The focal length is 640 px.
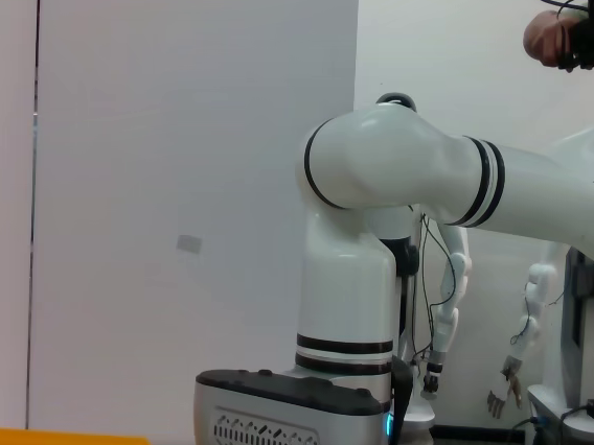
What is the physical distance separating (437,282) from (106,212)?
2.251m

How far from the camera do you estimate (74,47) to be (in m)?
0.810

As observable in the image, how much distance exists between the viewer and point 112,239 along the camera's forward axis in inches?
32.57

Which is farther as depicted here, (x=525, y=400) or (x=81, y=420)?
(x=525, y=400)

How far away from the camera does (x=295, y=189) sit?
82.3cm

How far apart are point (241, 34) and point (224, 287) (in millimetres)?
325

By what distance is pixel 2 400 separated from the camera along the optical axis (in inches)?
30.86

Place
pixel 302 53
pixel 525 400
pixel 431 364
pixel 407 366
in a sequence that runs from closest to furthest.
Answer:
pixel 302 53, pixel 407 366, pixel 431 364, pixel 525 400

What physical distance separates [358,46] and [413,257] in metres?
0.974

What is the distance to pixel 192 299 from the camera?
83.0 cm

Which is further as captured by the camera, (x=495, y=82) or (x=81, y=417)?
(x=495, y=82)

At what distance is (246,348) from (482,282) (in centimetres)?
230.0

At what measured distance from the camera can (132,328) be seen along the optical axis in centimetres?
83.3

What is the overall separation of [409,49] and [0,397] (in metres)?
2.406

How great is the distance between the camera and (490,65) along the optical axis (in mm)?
2810

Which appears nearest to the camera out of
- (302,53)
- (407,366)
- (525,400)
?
(302,53)

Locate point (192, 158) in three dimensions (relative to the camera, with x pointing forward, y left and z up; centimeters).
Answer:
(82.1, 13.4, 8.3)

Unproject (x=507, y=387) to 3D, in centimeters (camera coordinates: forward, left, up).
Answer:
(252.0, -82.9, -64.9)

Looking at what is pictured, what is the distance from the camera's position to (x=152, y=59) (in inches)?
31.99

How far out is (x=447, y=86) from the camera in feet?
9.262

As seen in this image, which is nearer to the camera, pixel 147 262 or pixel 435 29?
pixel 147 262

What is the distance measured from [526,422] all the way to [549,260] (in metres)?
0.811

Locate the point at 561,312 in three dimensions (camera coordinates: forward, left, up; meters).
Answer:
(2.755, -1.137, -0.390)
